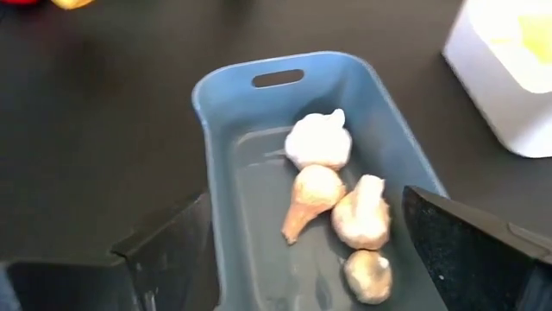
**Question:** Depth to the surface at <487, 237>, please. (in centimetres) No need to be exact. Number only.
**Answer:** 7

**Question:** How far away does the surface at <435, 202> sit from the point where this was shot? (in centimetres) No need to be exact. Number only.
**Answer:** 8

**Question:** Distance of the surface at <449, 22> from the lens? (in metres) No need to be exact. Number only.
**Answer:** 0.40

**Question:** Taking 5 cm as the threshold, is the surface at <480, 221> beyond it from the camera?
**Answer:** yes

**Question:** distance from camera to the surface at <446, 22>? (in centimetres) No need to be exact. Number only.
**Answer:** 40

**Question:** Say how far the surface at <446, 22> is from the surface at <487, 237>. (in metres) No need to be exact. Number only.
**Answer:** 0.44

